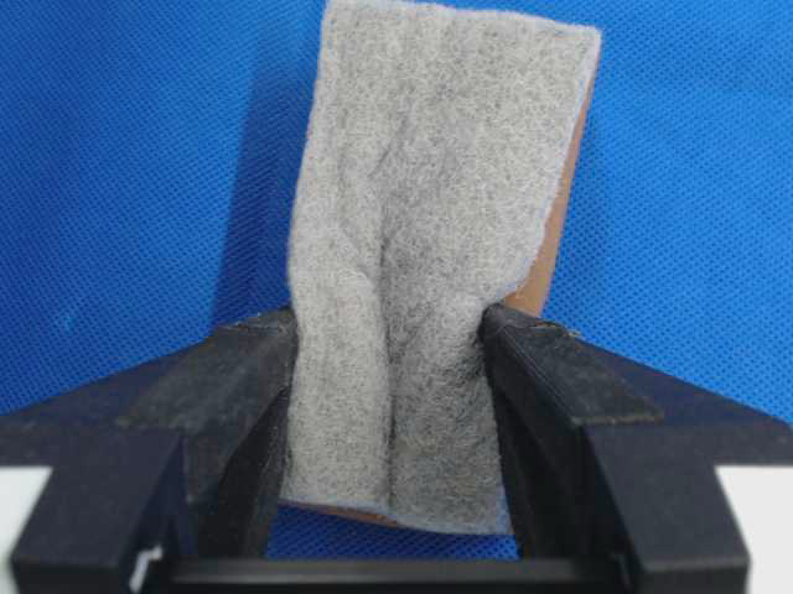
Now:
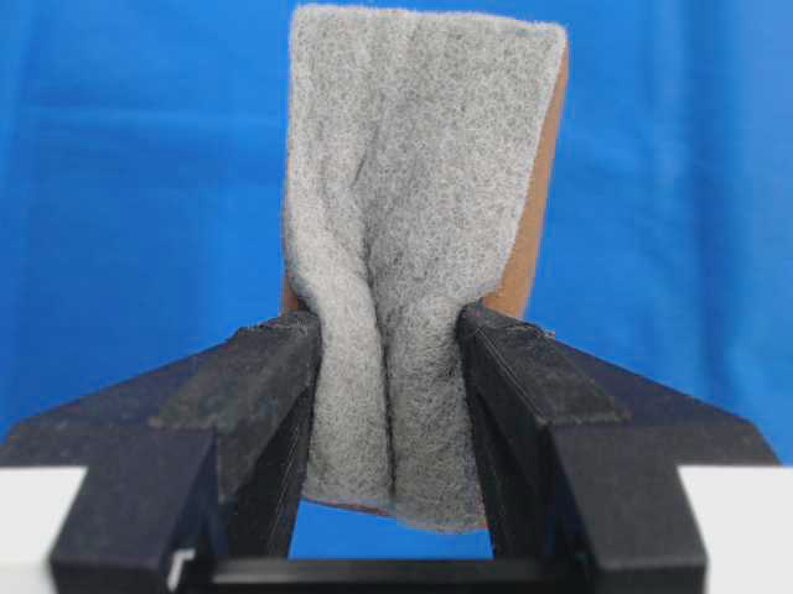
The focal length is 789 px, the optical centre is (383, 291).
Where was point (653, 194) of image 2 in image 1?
out of view
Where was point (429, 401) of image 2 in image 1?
moved
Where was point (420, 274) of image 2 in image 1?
moved
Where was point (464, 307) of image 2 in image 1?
moved
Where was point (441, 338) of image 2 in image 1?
moved
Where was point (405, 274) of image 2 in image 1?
moved
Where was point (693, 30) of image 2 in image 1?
out of view
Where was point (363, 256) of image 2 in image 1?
moved
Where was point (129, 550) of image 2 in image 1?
on the gripper
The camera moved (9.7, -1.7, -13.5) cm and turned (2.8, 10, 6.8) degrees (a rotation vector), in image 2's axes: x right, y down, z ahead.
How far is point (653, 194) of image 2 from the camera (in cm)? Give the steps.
Same point in image 1: out of view, so can't triangulate
Depth by eye ≈ 31.6 cm
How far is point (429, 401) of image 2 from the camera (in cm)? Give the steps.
Same point in image 1: it moved, so can't triangulate
Depth by eye ≈ 15.5 cm
